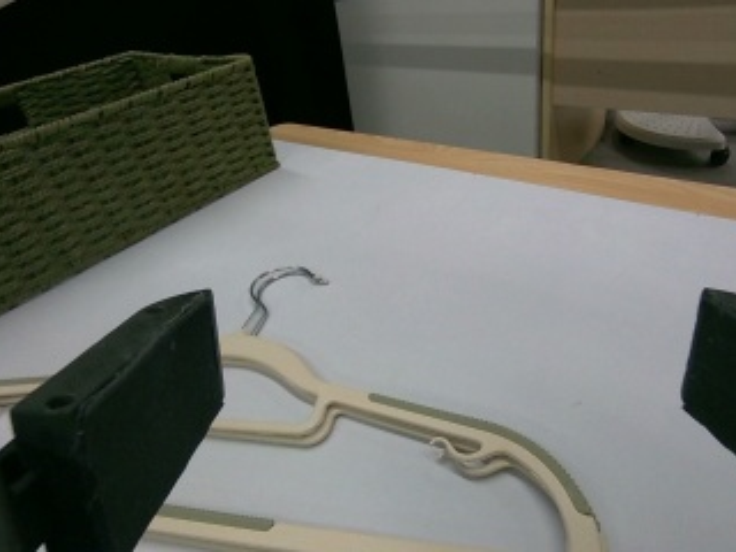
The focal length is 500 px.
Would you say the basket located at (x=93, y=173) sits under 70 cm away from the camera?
Yes.

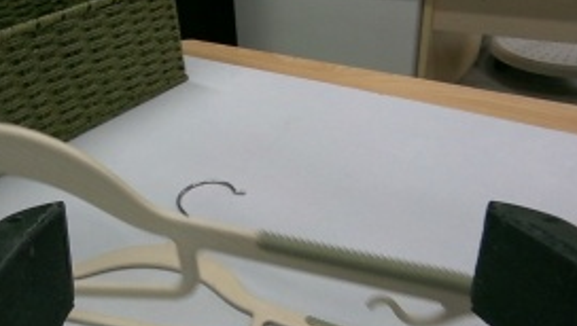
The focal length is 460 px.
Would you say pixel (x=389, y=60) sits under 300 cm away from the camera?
Yes.

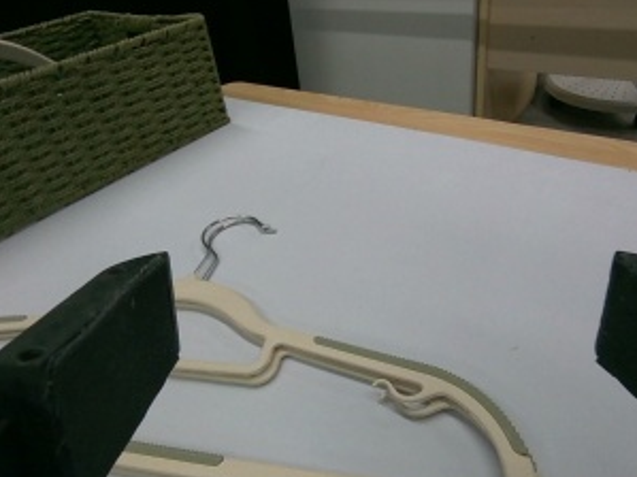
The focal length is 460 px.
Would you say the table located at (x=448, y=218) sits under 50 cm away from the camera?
Yes.

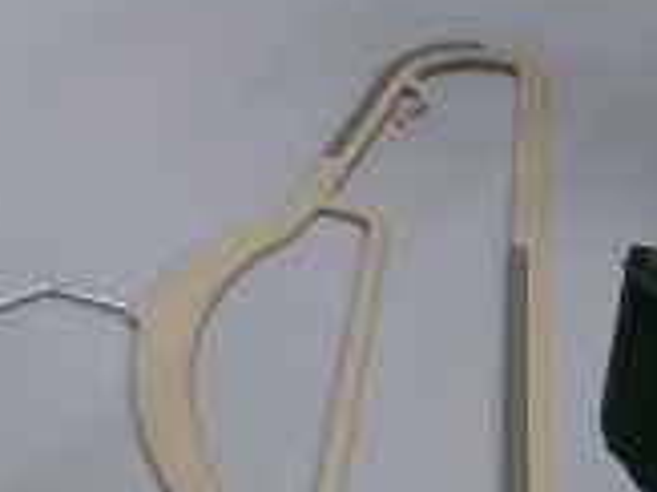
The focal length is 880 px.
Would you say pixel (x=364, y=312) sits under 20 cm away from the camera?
No.

